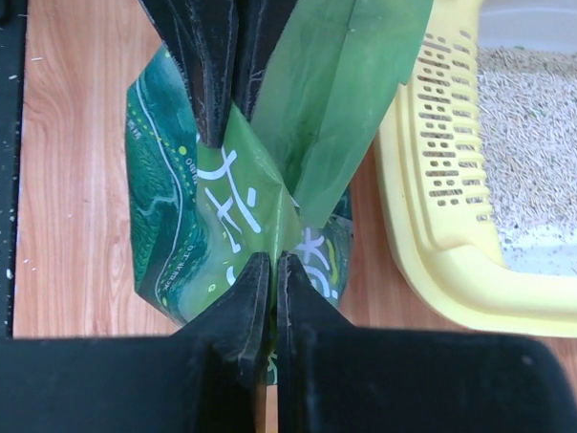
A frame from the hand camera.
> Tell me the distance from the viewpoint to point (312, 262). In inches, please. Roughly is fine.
7 in
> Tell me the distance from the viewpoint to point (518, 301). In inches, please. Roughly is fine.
10 in
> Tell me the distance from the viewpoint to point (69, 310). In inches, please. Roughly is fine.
12 in
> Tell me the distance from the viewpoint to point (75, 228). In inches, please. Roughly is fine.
12 in
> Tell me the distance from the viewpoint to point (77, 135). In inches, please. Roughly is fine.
13 in
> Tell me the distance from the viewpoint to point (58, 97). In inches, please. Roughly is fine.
13 in
